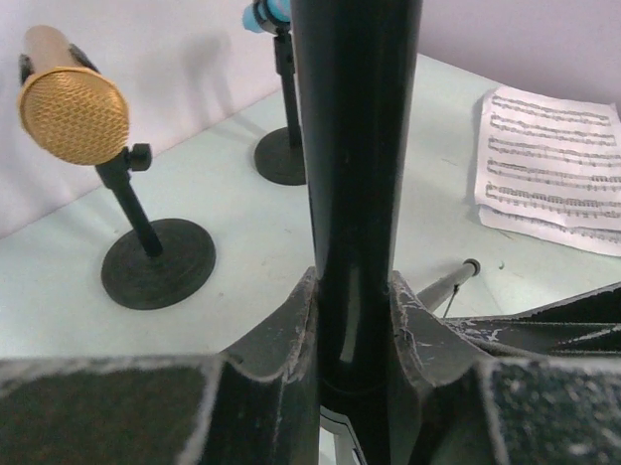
Would the gripper still be short of the tan microphone seen at (73, 104) after advancing 0.2 meters in the direction it points?
No
so is the tan microphone seen at (73, 104) left of the tool tip or what
Yes
The round-based holder seen at (148, 283), relative to the gripper: left side or right side?
Left
How far in front of the end effector tip, along its axis, is the round-based holder seen at (148, 283)?
0.144 meters
